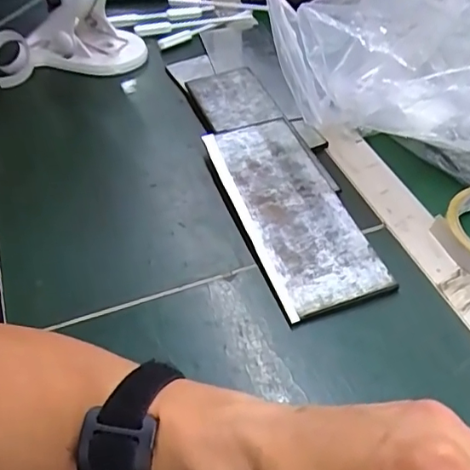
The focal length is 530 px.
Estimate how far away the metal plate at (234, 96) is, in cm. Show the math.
Opposite edges: (185, 83), (283, 116)
True size ≈ 10.5 cm
Apparent size = √((283 - 185)² + (116 - 83)²) = 103 px
Depth = focal length · true size / apparent size = 530 · 10.5 / 103 = 54.0 cm
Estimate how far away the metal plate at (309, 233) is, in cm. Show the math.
Opposite edges: (254, 125), (343, 304)
True size ≈ 16.4 cm
Apparent size = √((343 - 254)² + (304 - 125)²) = 200 px
Depth = focal length · true size / apparent size = 530 · 16.4 / 200 = 43.5 cm
